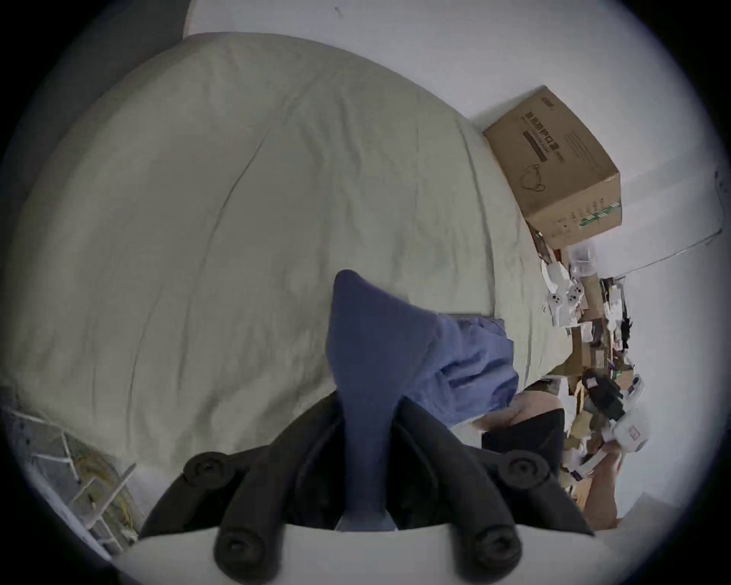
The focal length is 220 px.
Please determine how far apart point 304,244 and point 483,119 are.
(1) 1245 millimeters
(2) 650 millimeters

1

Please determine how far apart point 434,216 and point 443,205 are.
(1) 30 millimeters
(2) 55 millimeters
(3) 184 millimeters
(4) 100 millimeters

2

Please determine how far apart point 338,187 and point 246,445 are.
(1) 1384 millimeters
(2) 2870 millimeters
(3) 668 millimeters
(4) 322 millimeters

4

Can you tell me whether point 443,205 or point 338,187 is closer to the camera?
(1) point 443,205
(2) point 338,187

2

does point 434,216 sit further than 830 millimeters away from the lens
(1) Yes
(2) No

2

